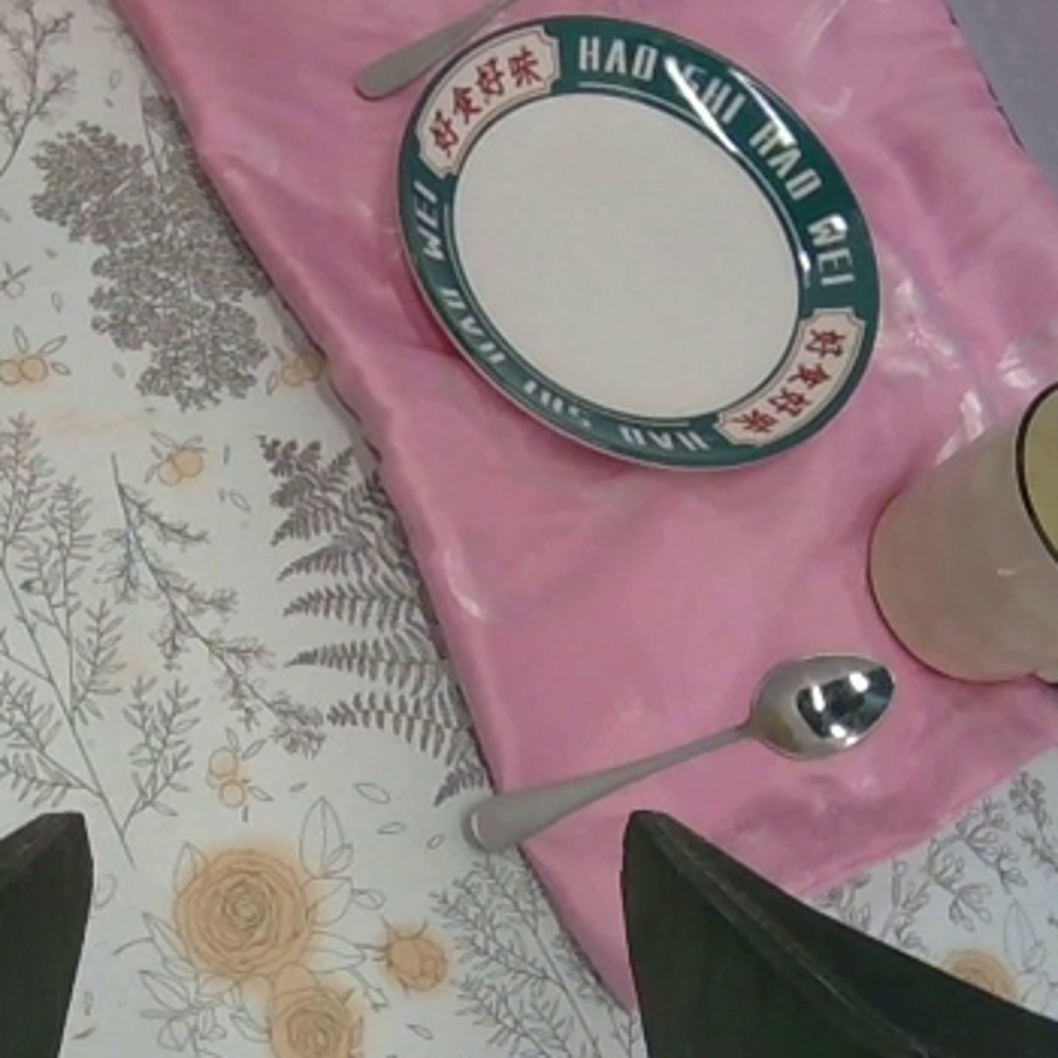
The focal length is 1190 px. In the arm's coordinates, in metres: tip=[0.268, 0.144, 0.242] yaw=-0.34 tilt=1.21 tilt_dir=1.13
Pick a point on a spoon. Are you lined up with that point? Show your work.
Spoon: at (817, 705)
Going straight down, the gripper lands at: (170, 984)
Gap right in the picture ~ 0.219 m
Gap up in the picture ~ 0.100 m
Picture right, in the arm's axes = (cos(yaw), sin(yaw)) = (cos(-0.34), sin(-0.34)) = (0.943, -0.333)
Picture up, in the arm's axes = (-sin(yaw), cos(yaw)) = (0.333, 0.943)
Move = gap right * picture right + gap up * picture up = 0.219 * (0.943, -0.333) + 0.100 * (0.333, 0.943) = (0.240, 0.021) m
New position = tip + move = (0.268, 0.144) + (0.240, 0.021) = (0.508, 0.165) m
Distance to move = sqrt(0.240**2 + 0.021**2) = 0.241 m
Lined up (within 0.02 m)? 0.241 >= 0.02, so no
